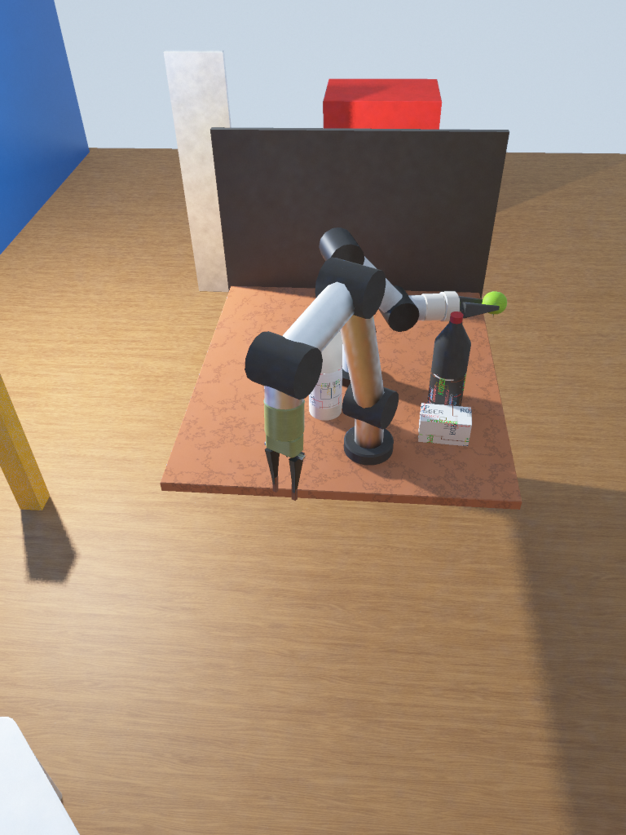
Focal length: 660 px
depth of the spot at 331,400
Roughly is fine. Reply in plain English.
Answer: In camera coordinates, the spot at 331,400 has a depth of 1.7 m.
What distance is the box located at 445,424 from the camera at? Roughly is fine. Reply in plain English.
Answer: The z-distance from the camera to the box located at 445,424 is 1.6 m.
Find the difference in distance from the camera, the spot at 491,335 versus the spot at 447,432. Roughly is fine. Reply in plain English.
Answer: The front-to-back separation from the spot at 447,432 back to the spot at 491,335 is 1.9 m.
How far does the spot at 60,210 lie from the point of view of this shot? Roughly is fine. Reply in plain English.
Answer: The estimated depth of the spot at 60,210 from the camera is 4.9 m.
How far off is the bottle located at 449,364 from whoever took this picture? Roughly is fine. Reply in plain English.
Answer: The bottle located at 449,364 appears at a camera distance of 1.6 m.
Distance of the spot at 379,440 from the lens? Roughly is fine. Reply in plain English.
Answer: Seen from the camera, the spot at 379,440 lies at a depth of 1.6 m.
